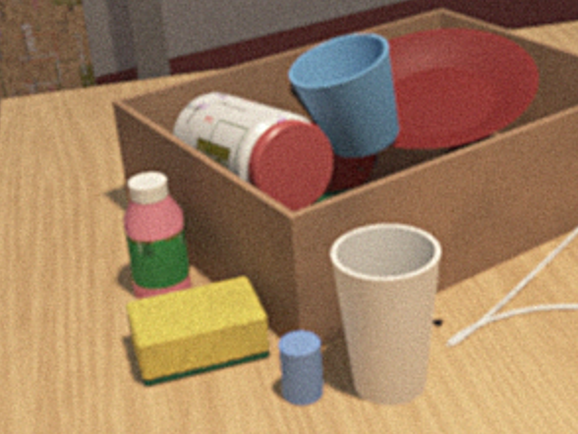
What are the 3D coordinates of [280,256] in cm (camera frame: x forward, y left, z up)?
(78.2, 0.6, -2.9)

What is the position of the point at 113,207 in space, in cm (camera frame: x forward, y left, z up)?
(104.9, 17.4, 1.0)

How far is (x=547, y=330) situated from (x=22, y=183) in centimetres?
58.1

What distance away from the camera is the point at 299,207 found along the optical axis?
87.6cm

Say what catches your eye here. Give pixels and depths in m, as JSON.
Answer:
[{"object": "jar", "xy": [260, 146], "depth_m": 0.845}, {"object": "sponge", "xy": [197, 330], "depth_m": 0.776}, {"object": "cup", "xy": [354, 101], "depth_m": 0.869}]

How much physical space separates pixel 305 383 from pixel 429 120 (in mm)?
334

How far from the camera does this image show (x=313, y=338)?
74.4 centimetres

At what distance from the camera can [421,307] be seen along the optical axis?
0.702 meters

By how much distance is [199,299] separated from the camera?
0.813 meters

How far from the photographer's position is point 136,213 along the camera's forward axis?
853 mm

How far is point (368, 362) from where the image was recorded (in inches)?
28.57

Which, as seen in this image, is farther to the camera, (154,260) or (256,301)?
(154,260)

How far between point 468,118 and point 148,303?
1.150 ft

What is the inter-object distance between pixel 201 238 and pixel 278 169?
96 mm

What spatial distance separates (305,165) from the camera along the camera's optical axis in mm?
870

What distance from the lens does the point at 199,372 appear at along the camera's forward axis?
79.1 cm
